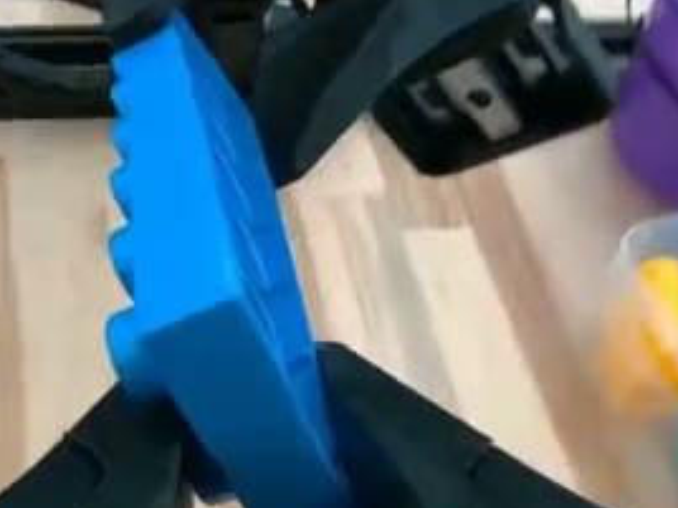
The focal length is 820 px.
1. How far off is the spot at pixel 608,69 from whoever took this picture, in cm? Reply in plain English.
Seen from the camera, the spot at pixel 608,69 lies at a depth of 21.5 centimeters.
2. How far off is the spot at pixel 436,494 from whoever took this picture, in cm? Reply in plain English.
Seen from the camera, the spot at pixel 436,494 lies at a depth of 6.9 centimeters.
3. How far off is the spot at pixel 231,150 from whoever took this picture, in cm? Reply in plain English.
Seen from the camera, the spot at pixel 231,150 lies at a depth of 10.5 centimeters.
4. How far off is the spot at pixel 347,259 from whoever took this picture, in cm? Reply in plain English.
Seen from the camera, the spot at pixel 347,259 lies at a depth of 48.8 centimeters.
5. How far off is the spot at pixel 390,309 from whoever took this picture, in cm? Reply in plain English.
Seen from the camera, the spot at pixel 390,309 lies at a depth of 47.2 centimeters.
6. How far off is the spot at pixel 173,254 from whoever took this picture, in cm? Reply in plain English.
Seen from the camera, the spot at pixel 173,254 lies at a depth of 7.7 centimeters.
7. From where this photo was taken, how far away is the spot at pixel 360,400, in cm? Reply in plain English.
The distance between the lens and the spot at pixel 360,400 is 8.8 centimeters.
